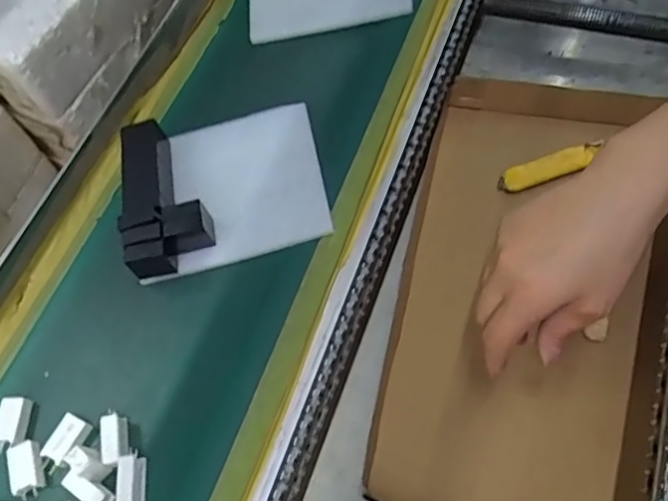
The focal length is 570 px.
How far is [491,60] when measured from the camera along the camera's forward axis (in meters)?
0.575

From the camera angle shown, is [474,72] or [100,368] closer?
[100,368]

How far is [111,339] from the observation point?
1.157ft

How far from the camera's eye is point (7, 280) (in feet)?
1.227

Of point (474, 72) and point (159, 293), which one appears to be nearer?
point (159, 293)

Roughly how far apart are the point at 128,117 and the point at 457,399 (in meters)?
0.316

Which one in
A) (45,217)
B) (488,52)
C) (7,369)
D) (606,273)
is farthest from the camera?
(488,52)

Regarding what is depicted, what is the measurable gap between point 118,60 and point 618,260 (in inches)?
16.14

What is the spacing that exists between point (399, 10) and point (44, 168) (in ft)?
1.079

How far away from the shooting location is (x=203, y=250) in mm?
364

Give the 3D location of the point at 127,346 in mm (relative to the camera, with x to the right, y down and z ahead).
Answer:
(-126, 58, 349)

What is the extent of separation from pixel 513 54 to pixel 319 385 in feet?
1.375

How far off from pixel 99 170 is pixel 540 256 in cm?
30.0

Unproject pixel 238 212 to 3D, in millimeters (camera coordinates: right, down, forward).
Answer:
(-62, -24, 371)

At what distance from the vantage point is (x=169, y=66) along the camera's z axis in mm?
454

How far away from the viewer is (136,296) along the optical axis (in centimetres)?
36.2

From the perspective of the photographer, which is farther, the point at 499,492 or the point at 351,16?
the point at 351,16

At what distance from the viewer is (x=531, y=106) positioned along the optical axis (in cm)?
51.5

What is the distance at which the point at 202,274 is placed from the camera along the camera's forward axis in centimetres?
36.0

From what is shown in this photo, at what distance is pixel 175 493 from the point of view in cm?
30.3

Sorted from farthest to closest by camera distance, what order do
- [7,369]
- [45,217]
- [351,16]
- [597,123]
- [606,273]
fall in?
[597,123], [351,16], [45,217], [7,369], [606,273]

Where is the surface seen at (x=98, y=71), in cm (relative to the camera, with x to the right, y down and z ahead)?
(-19.0, -14.5, 46.4)

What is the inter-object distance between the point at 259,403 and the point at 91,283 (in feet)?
0.482
